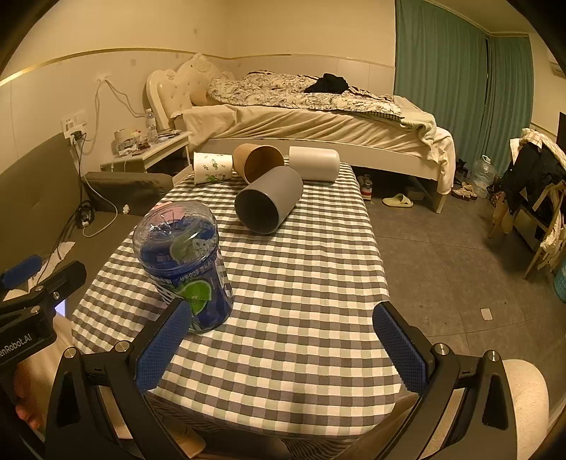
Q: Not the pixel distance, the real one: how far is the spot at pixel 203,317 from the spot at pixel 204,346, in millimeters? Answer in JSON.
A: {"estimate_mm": 32}
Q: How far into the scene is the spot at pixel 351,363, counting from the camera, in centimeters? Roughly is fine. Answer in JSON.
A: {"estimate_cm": 17}
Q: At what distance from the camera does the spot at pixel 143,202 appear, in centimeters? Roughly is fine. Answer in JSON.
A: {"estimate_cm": 71}
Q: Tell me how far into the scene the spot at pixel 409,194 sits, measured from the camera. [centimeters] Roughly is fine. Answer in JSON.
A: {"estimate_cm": 143}
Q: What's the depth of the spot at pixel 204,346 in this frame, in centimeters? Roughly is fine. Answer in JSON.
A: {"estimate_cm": 18}
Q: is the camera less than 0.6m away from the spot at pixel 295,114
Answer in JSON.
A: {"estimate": false}
